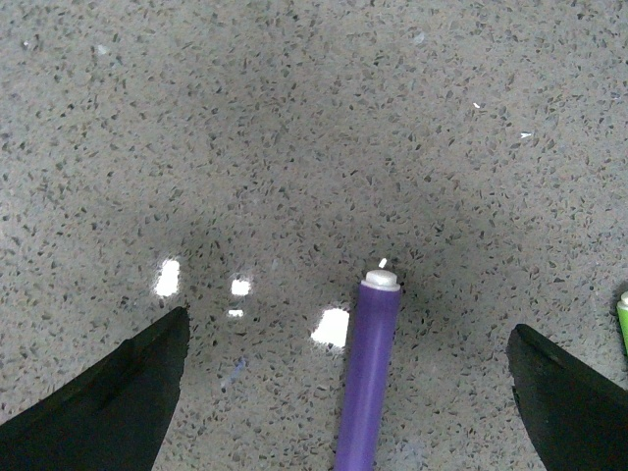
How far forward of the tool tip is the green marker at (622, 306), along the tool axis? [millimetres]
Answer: Looks like 46 millimetres.
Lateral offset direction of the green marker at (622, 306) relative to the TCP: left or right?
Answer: Right.
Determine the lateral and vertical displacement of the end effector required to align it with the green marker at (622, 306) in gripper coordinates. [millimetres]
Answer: Move 117 millimetres to the right and 33 millimetres down.
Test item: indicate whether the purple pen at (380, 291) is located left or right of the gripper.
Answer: Right, I think.
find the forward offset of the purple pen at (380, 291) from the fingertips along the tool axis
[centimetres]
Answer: I'd say 3.6 centimetres.
